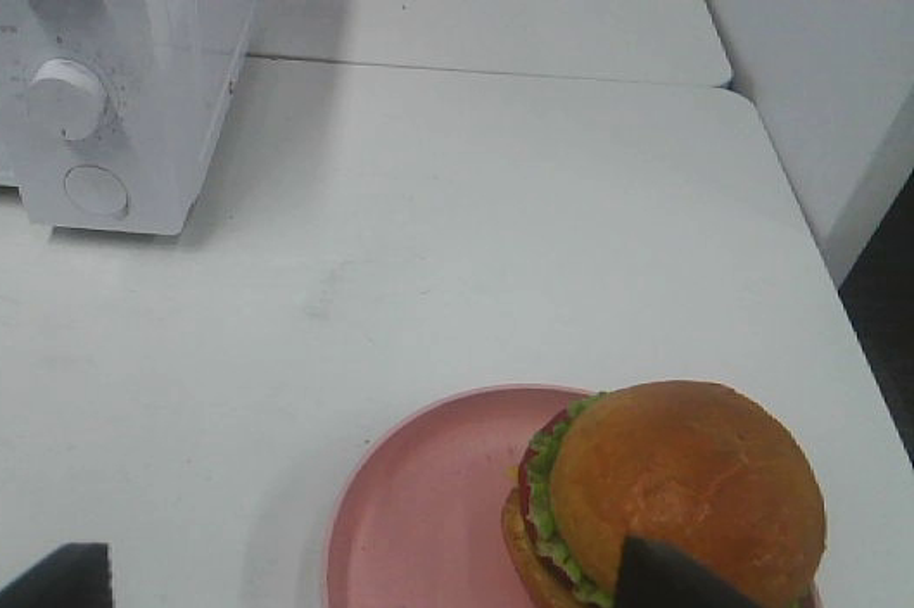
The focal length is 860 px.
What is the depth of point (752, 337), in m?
0.507
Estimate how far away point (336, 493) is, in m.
0.423
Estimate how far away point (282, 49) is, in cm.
70.5
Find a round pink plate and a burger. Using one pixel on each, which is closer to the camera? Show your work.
Round pink plate: pixel (422, 605), depth: about 37.8 cm
Burger: pixel (672, 491), depth: about 30.4 cm
Depths: 30.4 < 37.8
Closer to the camera: burger
